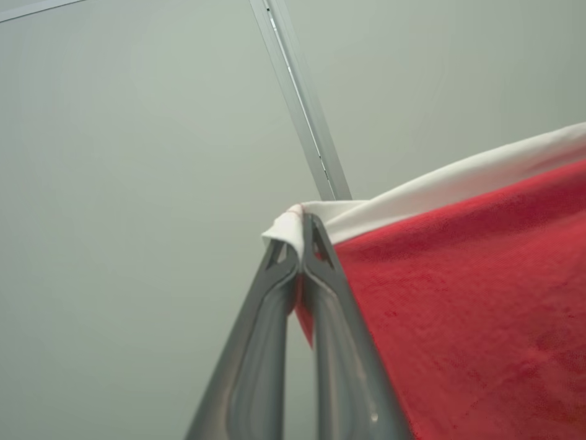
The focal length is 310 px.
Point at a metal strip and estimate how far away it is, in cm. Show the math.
Location: (272, 16)
Endpoints: (285, 101), (314, 91)
Size in pixels = √((314 - 285)² + (101 - 91)²) = 31 px
Real size ≈ 6.5 cm
Distance = focal length × real size / size in pixels = 310 × 6.5 / 31 = 65.0 cm
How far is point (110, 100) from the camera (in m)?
0.53
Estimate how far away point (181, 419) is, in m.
0.58
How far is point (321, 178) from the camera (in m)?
0.66
